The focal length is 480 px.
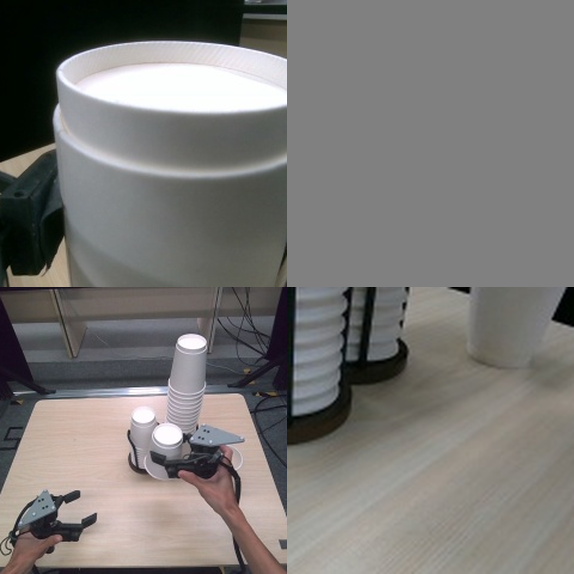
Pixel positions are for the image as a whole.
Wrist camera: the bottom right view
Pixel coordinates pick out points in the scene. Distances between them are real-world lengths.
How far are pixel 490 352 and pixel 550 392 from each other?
62 millimetres

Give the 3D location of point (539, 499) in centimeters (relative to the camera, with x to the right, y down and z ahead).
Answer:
(6.2, 4.0, 28.6)

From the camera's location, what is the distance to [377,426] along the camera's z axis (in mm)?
324

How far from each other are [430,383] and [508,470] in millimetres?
117

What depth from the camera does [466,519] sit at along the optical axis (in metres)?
0.26

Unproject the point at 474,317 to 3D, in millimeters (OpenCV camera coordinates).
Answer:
(36, -96, 430)

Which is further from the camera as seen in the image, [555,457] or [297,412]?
[555,457]

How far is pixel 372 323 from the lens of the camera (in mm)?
358

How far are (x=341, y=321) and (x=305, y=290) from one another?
4.1cm

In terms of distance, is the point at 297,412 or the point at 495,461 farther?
the point at 495,461

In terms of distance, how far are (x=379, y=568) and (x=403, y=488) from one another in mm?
63

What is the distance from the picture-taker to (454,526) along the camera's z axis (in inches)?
9.95

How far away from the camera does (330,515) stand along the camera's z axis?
0.795 ft

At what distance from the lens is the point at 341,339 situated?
0.30 m

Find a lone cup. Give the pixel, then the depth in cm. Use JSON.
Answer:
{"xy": [519, 301], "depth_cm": 40.4}

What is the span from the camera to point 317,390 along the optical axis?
291 mm

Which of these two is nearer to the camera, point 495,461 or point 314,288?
point 314,288

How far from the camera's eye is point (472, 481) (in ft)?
0.95
